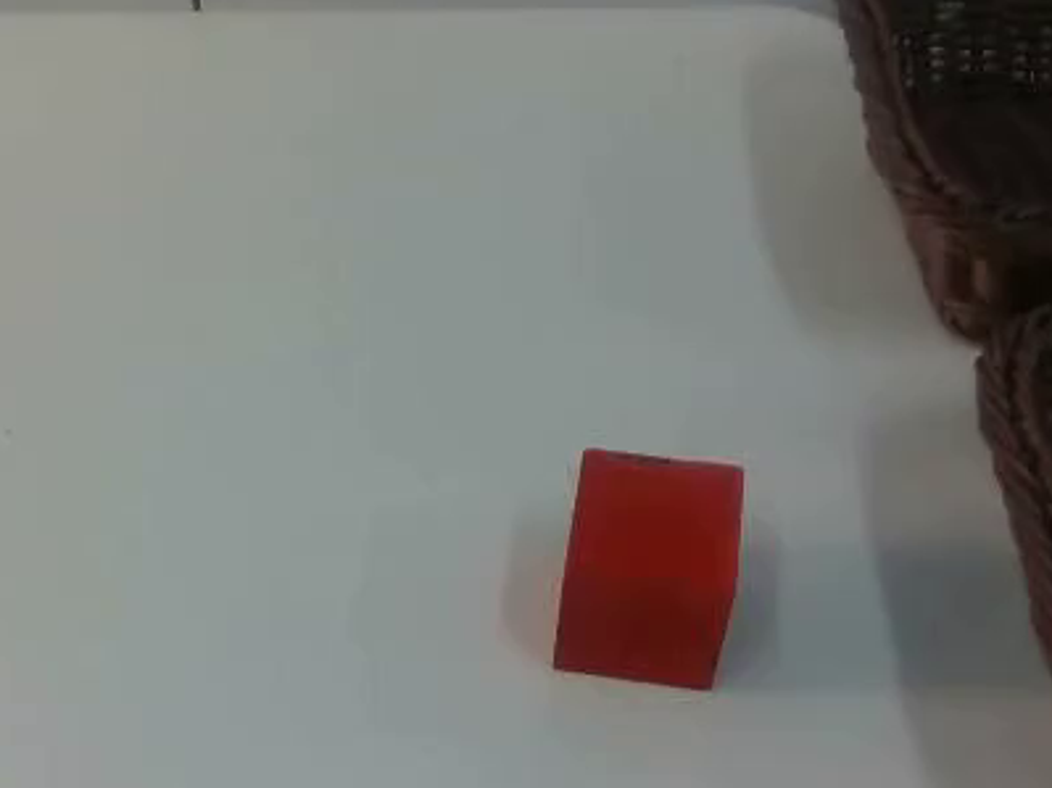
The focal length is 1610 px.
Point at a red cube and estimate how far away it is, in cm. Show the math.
Location: (647, 567)
Endpoints: (635, 681), (667, 457)
Span in the image = √((667 - 635)² + (681 - 457)²) = 226 px
Actual span ≈ 6.8 cm
Distance from the camera = focal length × actual span / span in the image = 1610 × 6.8 / 226 = 48.4 cm
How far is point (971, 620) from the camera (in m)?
0.505
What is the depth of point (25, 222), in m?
0.644
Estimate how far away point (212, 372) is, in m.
0.585
